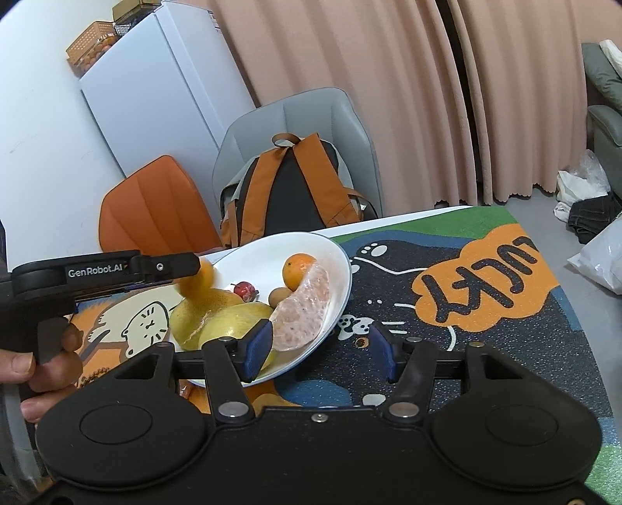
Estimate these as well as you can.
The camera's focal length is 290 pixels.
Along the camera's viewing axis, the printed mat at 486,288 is 9.4 inches out.
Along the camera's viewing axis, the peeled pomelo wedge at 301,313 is 9.4 inches out.
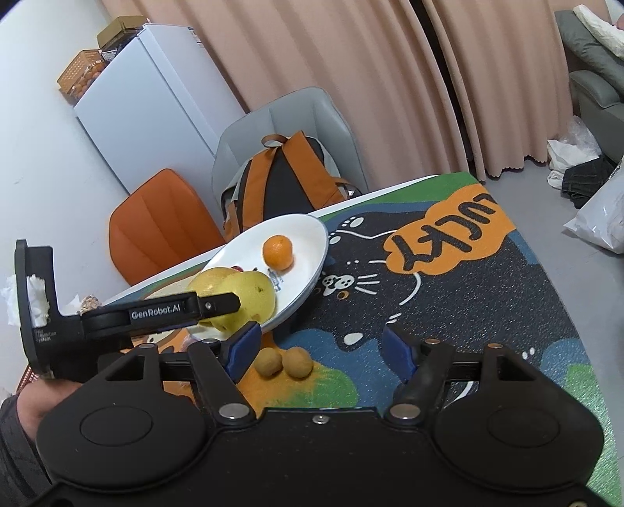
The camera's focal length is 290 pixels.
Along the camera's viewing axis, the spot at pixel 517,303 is 7.9 inches out.
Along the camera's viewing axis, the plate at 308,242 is 14.3 inches out.
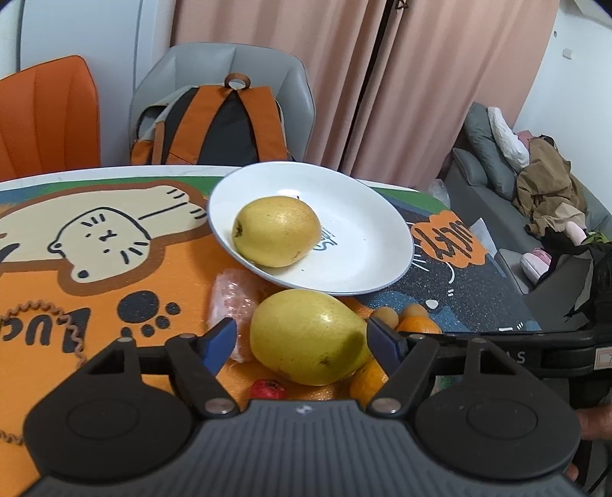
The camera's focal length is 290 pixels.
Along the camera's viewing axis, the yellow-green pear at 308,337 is 6.2 inches out.
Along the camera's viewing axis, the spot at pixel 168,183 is 13.0 inches out.
